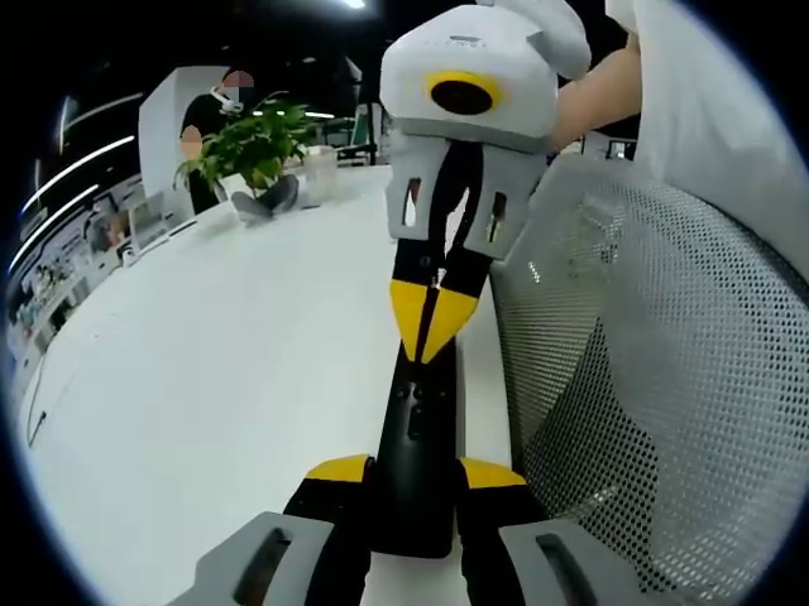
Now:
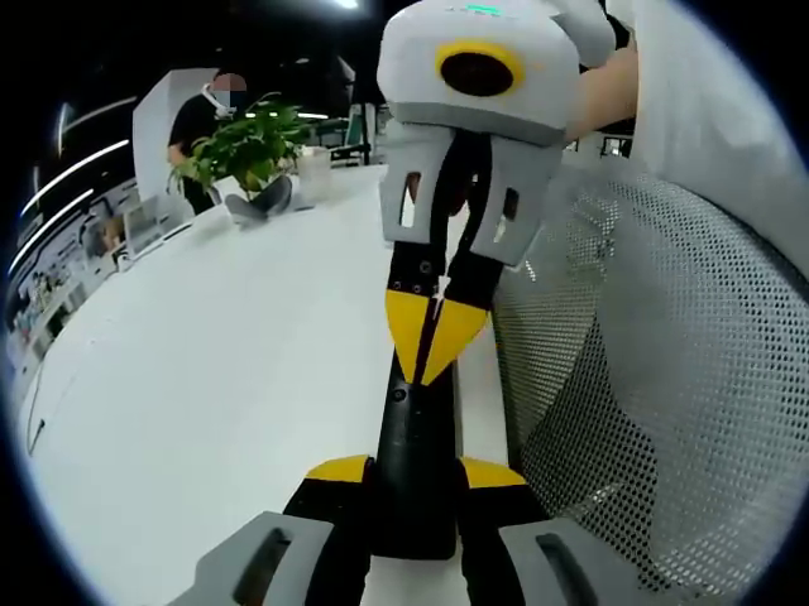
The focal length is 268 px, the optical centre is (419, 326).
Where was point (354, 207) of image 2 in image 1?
[360, 207]
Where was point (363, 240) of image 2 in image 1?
[369, 239]
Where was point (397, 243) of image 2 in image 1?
[401, 240]
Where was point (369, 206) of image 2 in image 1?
[375, 206]
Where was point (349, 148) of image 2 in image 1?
[355, 148]
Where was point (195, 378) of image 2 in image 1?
[200, 372]
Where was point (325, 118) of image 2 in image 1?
[331, 117]
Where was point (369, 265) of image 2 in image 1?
[375, 264]
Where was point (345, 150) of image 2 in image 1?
[351, 150]
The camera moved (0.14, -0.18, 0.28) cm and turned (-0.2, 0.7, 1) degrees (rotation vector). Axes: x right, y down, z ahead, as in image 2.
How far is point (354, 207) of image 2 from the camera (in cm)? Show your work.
Same point in image 1: (360, 207)
Lens distortion: too large to triangulate
Depth ~ 51.1 cm
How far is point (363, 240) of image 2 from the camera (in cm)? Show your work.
Same point in image 1: (369, 239)
Lens distortion: small
Without the rotation = (369, 239) rotated by (0.2, -0.7, -1) degrees = (364, 239)
Shift in x = 364 - 363 = 1 px, too small to triangulate
Depth ~ 35.8 cm
